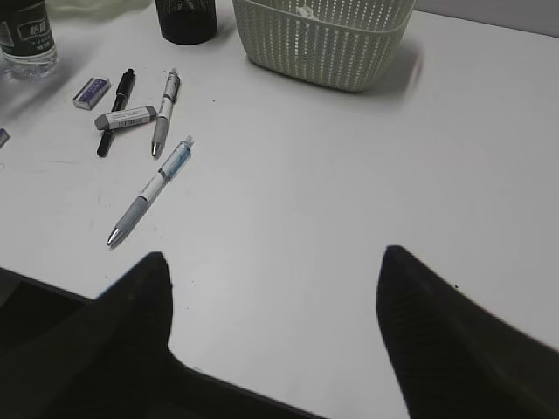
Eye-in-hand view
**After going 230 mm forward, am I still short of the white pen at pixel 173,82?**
Yep.

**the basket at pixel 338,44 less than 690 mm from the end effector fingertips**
Yep.

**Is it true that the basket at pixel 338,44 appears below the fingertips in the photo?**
Nope.

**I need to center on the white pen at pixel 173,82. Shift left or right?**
Left.

